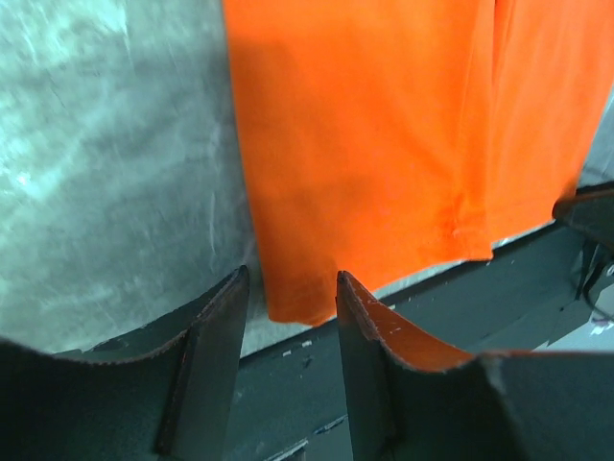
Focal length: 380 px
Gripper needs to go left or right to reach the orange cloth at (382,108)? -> The lateral correction needed for the orange cloth at (382,108) is to the right.
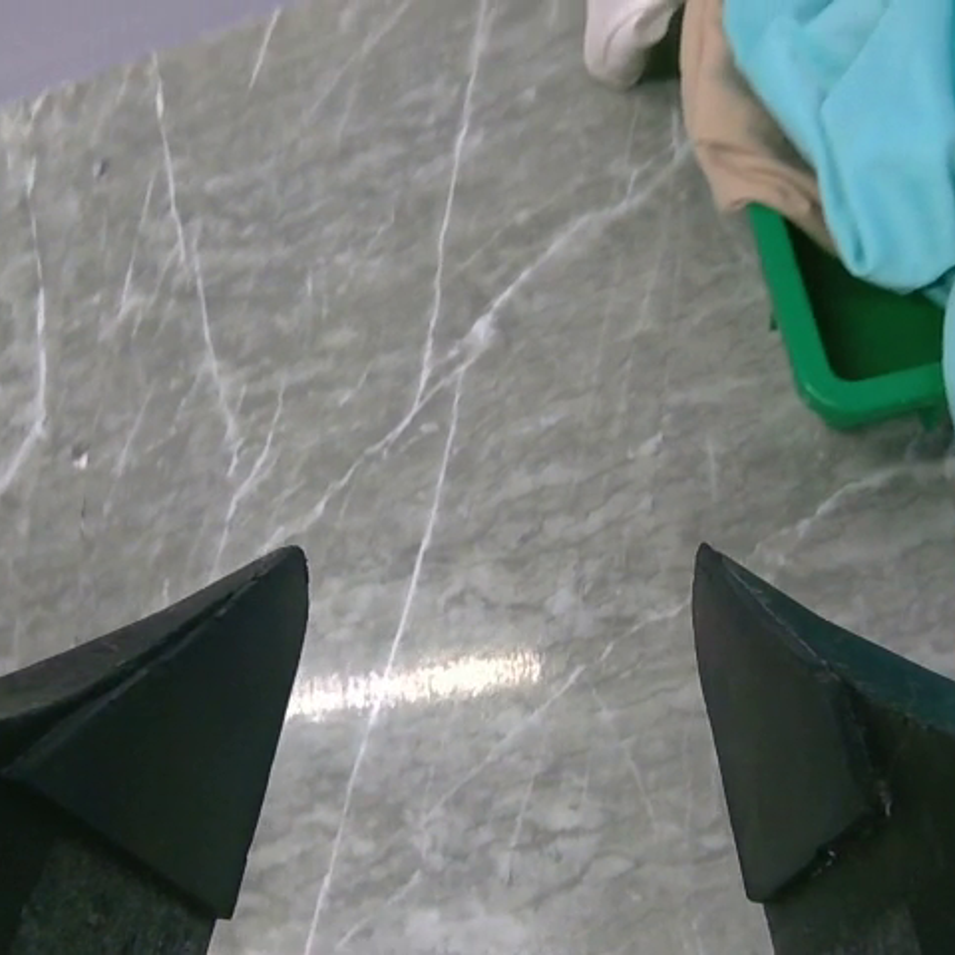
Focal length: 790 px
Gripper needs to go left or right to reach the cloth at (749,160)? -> The lateral correction needed for the cloth at (749,160) is to the right.
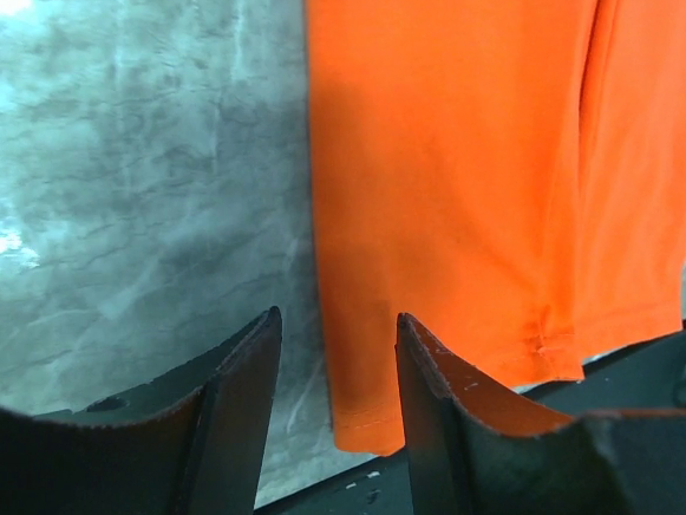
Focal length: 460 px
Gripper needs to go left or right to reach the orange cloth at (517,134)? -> The lateral correction needed for the orange cloth at (517,134) is to the right.
